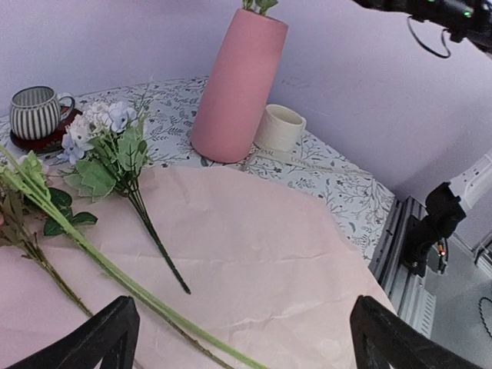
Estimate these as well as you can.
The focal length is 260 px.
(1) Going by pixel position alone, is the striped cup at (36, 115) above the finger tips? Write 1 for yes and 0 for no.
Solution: 1.
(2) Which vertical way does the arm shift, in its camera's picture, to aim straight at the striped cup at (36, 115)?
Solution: Head up to aim at the striped cup at (36, 115).
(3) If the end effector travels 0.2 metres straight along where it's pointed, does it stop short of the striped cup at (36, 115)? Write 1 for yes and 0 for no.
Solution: 1
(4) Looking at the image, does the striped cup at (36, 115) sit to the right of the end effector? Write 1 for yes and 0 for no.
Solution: 0
